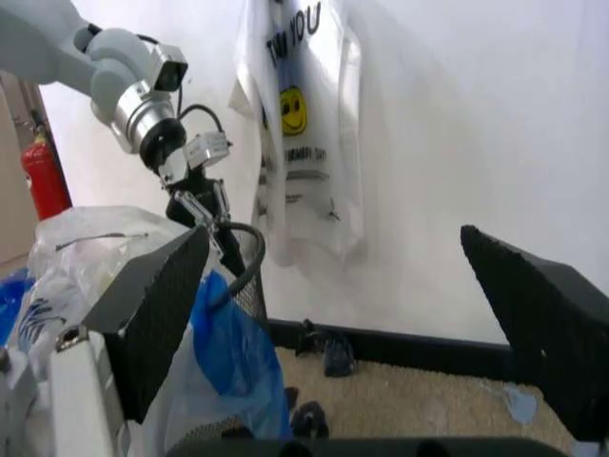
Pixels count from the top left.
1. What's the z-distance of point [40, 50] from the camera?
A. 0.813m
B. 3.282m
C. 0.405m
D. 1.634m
C. 0.405m
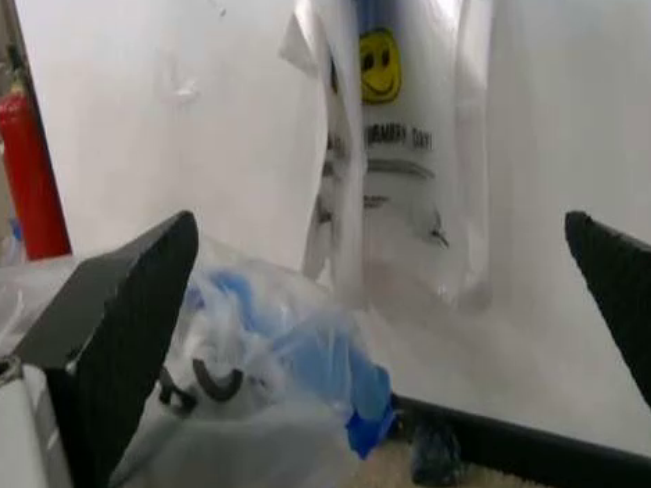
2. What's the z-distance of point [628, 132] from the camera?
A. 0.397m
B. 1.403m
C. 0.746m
A. 0.397m
